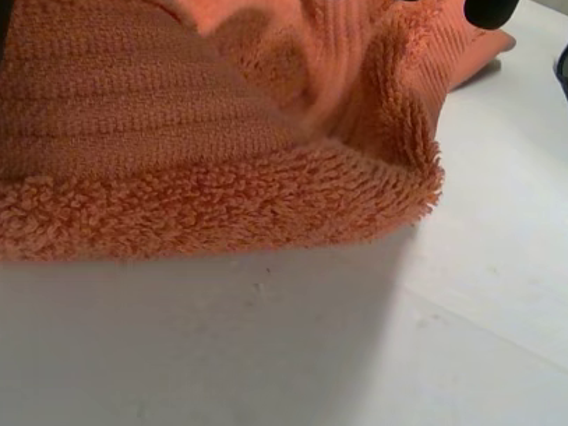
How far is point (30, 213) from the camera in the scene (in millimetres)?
115

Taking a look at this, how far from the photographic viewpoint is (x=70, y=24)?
4.43 inches

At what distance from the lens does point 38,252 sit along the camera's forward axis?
0.394ft

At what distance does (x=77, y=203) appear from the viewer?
0.390 ft

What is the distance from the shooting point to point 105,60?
116 millimetres

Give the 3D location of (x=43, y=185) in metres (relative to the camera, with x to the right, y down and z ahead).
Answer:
(-0.052, -0.006, 0.116)

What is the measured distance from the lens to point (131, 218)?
12.5cm

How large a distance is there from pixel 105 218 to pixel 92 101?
0.03 metres

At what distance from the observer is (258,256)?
0.470ft

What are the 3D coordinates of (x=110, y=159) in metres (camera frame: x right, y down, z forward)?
(-0.039, -0.012, 0.122)

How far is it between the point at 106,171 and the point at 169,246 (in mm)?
24

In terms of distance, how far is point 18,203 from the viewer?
0.11 metres

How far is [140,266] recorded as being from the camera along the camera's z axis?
130 millimetres

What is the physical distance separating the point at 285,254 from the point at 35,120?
0.229ft

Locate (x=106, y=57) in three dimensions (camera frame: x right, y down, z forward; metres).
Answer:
(-0.039, -0.034, 0.116)
